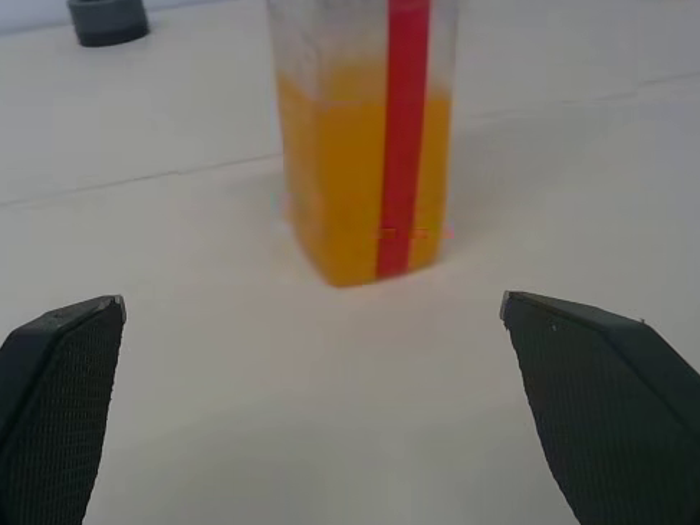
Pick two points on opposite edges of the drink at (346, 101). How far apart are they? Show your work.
Actual span ≈ 5.7 cm
Edges: (278, 101), (452, 101)
Span in the image = 452 − 278 = 174 px
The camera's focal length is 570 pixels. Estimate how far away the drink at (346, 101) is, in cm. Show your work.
Depth = focal length × actual span ÷ span in the image = 570 × 5.7 ÷ 174 = 18.7 cm
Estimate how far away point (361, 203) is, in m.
0.179
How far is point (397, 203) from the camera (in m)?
0.181
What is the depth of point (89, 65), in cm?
43.9
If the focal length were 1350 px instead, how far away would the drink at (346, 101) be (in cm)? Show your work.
Depth = focal length × actual span ÷ span in the image = 1350 × 5.7 ÷ 174 = 44.2 cm
